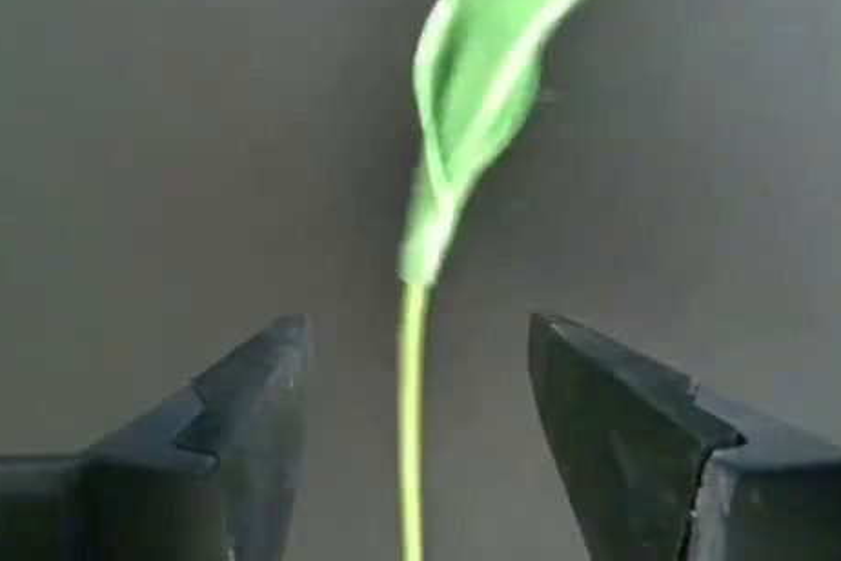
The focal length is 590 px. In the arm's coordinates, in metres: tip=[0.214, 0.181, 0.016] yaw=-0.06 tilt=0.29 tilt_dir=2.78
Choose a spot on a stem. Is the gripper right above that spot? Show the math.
Stem: at (412, 397)
Where the gripper would land: (457, 286)
Offset right in the image ≈ -0.009 m
Offset up in the image ≈ -0.030 m
Image right, in the arm's axes = (cos(yaw), sin(yaw)) = (cos(-0.06), sin(-0.06)) = (0.998, -0.060)
Image up, in the arm's axes = (-sin(yaw), cos(yaw)) = (0.060, 0.998)
Move = offset right · image right + offset up · image up = -0.009 · (0.998, -0.060) + (-0.030) · (0.060, 0.998) = (-0.011, -0.029) m
Target = tip + move = (0.214, 0.181) + (-0.011, -0.029) = (0.203, 0.152) m
Distance to move = √((-0.011)² + (-0.029)²) = 0.031 m
Lined up (within 0.02 m)? 0.031 ≥ 0.02, so no
